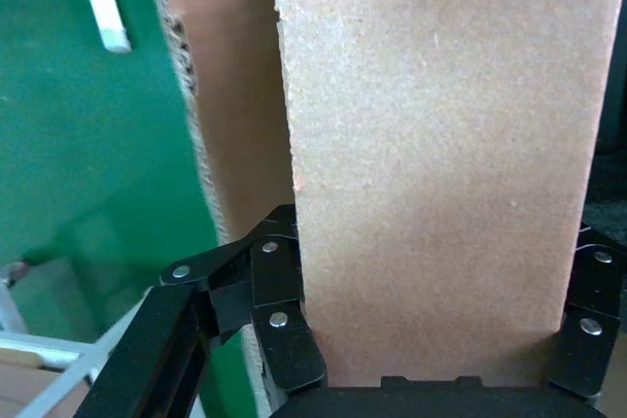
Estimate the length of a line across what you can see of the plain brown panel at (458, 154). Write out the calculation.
True span ≈ 5.6 cm
Opposite edges: (292, 154), (592, 154)
Apparent span = 592 - 292 = 300 px
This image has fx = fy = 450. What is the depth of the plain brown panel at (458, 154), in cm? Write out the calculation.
Depth = focal length · true span / apparent span = 450 · 5.6 / 300 = 8.4 cm
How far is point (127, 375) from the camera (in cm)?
8.2
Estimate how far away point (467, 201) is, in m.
0.088
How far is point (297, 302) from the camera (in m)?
0.101
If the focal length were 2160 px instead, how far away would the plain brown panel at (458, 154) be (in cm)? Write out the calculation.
Depth = focal length · true span / apparent span = 2160 · 5.6 / 300 = 40.3 cm
